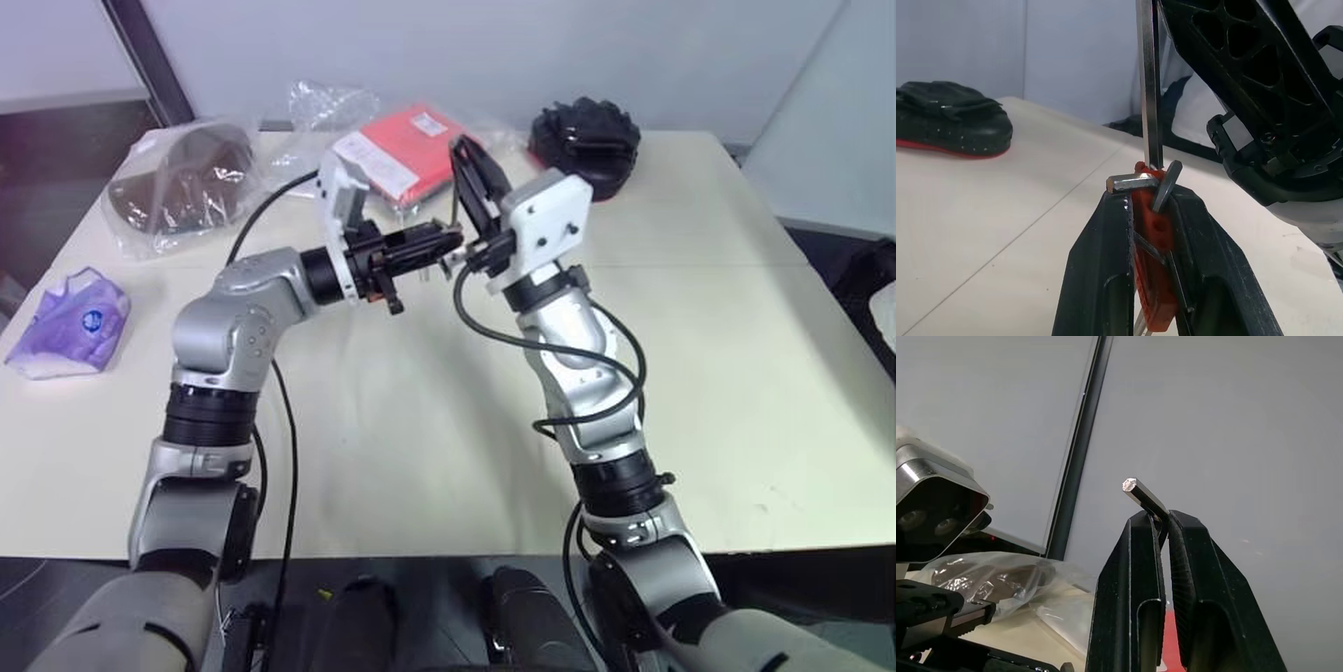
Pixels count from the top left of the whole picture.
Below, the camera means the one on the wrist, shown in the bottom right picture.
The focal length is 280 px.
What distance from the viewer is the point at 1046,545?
0.91m

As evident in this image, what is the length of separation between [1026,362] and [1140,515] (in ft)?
2.91

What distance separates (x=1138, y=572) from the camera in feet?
0.21

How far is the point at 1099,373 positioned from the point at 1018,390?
25.1 cm

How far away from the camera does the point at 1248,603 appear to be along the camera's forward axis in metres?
0.06

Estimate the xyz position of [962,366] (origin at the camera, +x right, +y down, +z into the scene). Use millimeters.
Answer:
(-466, -415, 824)

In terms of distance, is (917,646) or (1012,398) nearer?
(917,646)

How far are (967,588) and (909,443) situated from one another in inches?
15.79

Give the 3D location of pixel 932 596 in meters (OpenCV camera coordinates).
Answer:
(-0.079, 0.040, 0.118)

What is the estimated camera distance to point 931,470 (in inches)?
3.64

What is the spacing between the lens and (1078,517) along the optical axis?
0.90 m

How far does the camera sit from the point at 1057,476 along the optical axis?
88.8 centimetres

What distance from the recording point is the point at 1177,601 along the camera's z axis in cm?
6.9

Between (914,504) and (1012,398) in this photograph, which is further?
(1012,398)

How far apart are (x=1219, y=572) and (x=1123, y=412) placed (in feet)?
2.63

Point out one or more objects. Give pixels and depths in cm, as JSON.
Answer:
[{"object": "loose hex key", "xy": [1144, 495], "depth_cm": 9.3}]

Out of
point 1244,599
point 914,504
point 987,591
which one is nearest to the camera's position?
point 1244,599

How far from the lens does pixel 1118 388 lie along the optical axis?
32.23 inches
